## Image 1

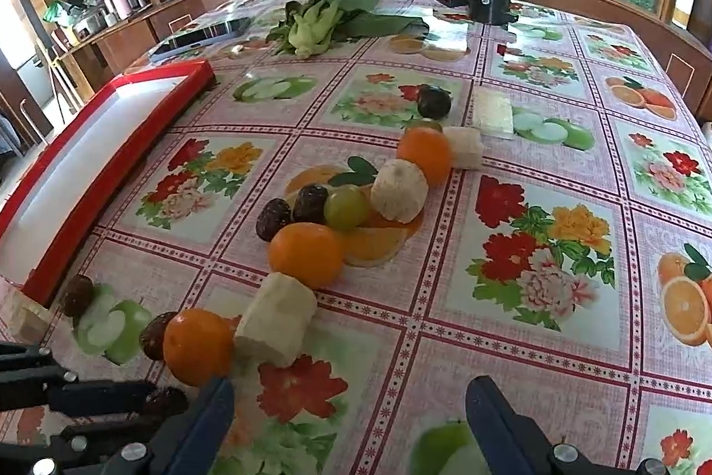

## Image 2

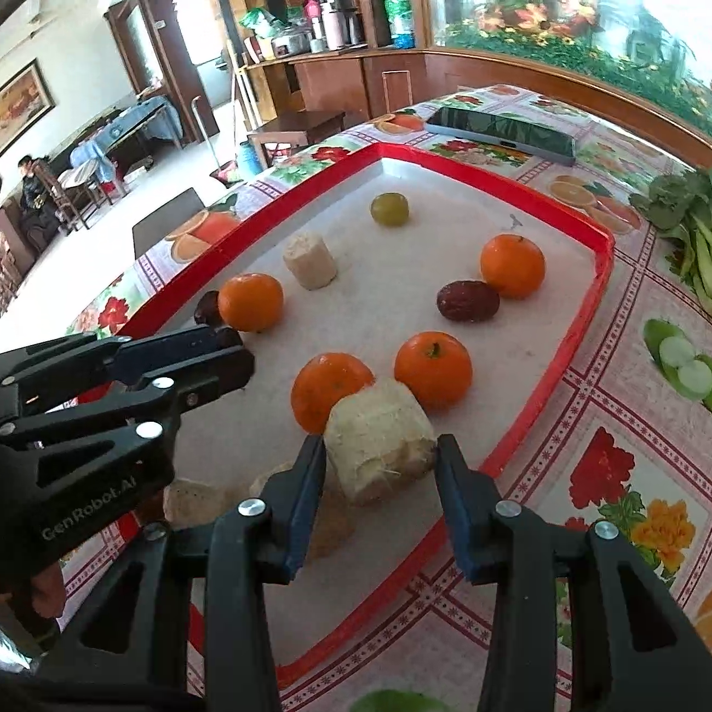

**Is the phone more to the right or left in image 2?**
right

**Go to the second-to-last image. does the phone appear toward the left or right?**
left

